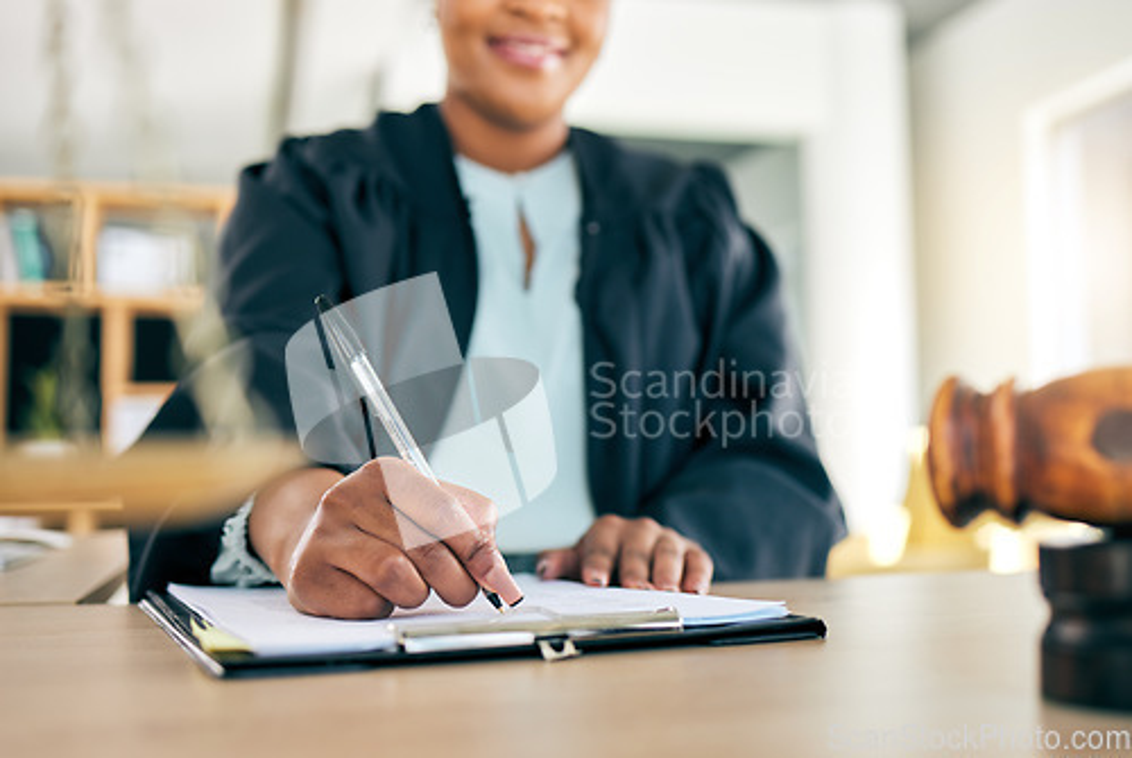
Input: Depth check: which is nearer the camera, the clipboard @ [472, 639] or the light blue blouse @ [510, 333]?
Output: the clipboard
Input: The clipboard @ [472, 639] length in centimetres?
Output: I'd guess 25.5 centimeters.
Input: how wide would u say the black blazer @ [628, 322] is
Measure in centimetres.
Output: Something like 41.2 centimeters.
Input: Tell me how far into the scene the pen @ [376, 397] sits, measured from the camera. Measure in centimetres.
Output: Around 74.4 centimeters.
